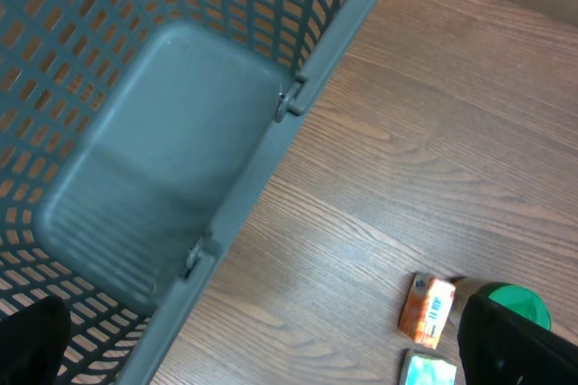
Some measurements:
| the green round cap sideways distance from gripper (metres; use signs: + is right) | 0.263 |
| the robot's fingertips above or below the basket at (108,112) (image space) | below |
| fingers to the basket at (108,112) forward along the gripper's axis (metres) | 0.393 |
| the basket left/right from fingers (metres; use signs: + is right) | -0.195 |
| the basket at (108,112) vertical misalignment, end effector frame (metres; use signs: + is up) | -0.035 |
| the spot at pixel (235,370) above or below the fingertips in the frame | below |
